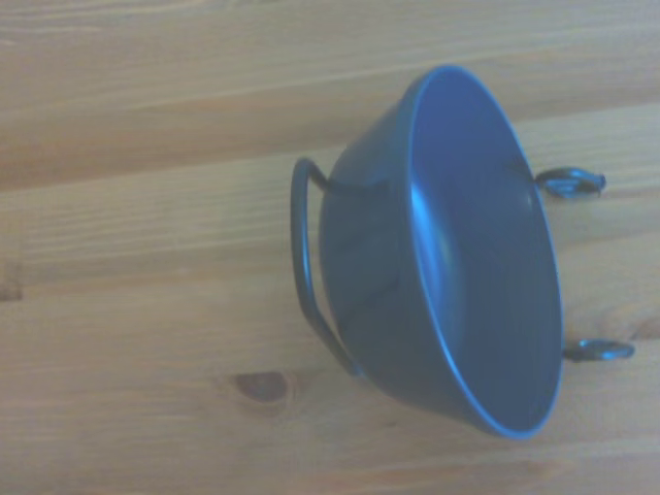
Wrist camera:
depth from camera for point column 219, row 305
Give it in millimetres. 310
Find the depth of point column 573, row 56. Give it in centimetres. 30.8
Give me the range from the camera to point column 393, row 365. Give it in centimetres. 20.2
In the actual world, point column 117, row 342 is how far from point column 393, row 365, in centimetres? 16.7
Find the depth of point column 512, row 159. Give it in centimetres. 28.2
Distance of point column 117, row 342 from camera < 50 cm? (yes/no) yes
